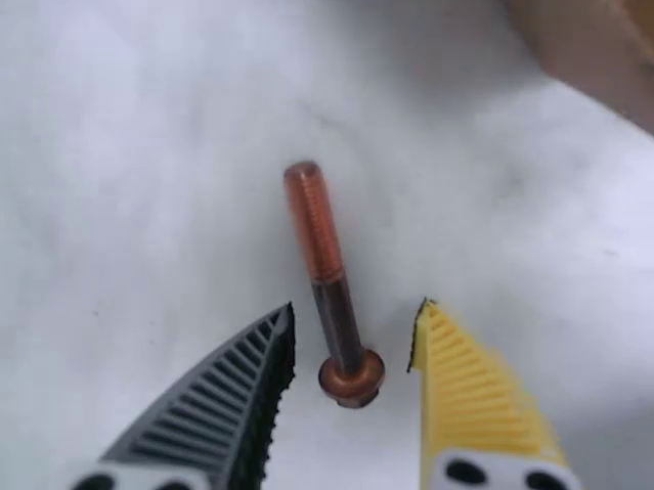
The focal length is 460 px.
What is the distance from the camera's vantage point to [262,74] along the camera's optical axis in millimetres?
109

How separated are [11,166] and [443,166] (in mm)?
112

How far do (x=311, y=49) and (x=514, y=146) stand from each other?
5.7 centimetres

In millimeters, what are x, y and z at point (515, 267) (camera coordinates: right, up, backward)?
(56, -7, -137)

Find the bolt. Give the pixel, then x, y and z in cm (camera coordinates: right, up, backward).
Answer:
(330, 285), at (0.1, -1.1, -12.8)

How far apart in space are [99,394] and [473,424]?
5.19 inches

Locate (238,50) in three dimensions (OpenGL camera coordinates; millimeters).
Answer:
(-20, 45, -106)

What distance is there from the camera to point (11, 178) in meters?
0.121

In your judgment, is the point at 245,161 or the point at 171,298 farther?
the point at 171,298

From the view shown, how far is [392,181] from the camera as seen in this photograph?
0.404 ft

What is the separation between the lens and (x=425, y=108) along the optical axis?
0.114 m

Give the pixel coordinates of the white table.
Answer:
[124, 152]

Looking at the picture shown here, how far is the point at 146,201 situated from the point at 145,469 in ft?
0.237

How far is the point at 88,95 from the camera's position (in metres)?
0.111

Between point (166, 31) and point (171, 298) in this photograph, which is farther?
point (171, 298)

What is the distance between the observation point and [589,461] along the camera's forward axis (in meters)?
0.188

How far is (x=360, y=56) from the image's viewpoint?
0.353 feet

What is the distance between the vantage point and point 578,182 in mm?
124
